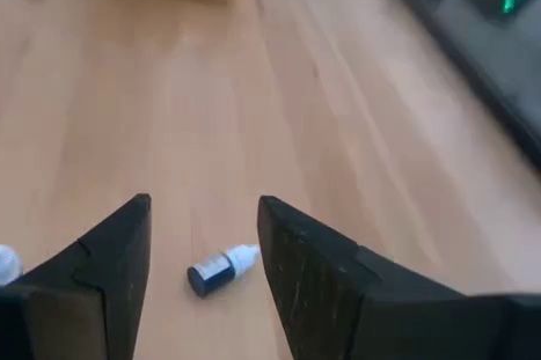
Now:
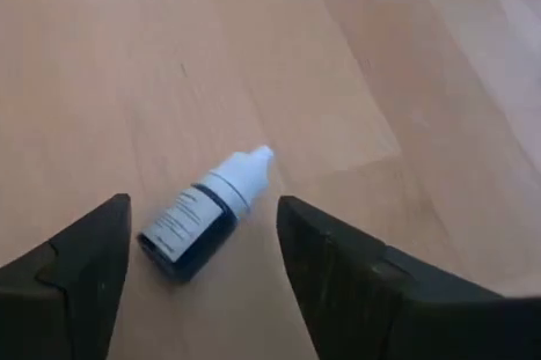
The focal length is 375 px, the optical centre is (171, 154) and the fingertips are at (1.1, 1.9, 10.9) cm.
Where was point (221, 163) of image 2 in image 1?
[235, 247]
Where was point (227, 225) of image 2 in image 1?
[231, 274]
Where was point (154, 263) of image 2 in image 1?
[190, 283]
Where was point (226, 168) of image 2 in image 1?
[236, 248]
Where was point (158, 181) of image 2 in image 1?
[201, 247]
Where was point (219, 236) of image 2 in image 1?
[227, 278]
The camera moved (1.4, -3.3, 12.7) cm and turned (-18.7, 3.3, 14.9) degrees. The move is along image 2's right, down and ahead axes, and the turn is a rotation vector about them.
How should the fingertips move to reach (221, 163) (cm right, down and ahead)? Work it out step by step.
Match in image 1: (235, 247)
Lens distortion: small
With the camera's turn undone = (235, 247) rotated by (18.7, -3.3, -14.9) degrees = (217, 108)
Disparity in y = 108 - 163 = -55 px
Pixels from centre = 108 - 154 = -46 px
Depth = (focal length · move down - pixels from centre · move ahead) / disparity = (375 · (-3.3) - (-46) · 12.7) / (-55) = (-1237.5 - (-584.2)) / (-55) = -653.3 / (-55) = 11.9 cm
Right of the camera = (x - centre x) · depth / focal length = (221 - 171) · 11.9 / 375 = 1.6 cm
Down from the camera = (y - centre y) · depth / focal length = (163 - 154) · 11.9 / 375 = 0.3 cm
Offset = (right, down, depth) - fingertips = (1.6, 0.3, 11.9) - (1.1, 1.9, 10.9) = (0.5, -1.6, 1.0) cm
Between the fingers? maybe
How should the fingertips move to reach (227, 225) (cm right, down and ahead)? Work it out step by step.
Match in image 1: (231, 274)
Lens distortion: small
With the camera's turn undone = (231, 274) rotated by (18.7, -3.3, -14.9) degrees = (219, 133)
Disparity in y = 133 - 225 = -92 px
Pixels from centre = 133 - 154 = -21 px
Depth = (focal length · move down - pixels from centre · move ahead) / disparity = (375 · (-3.3) - (-21) · 12.7) / (-92) = (-1237.5 - (-266.7)) / (-92) = -970.8 / (-92) = 10.6 cm
Right of the camera = (x - centre x) · depth / focal length = (227 - 171) · 10.6 / 375 = 1.6 cm
Down from the camera = (y - centre y) · depth / focal length = (225 - 154) · 10.6 / 375 = 2.0 cm
Offset = (right, down, depth) - fingertips = (1.6, 2.0, 10.6) - (1.1, 1.9, 10.9) = (0.5, 0.1, -0.3) cm
Between the fingers? yes
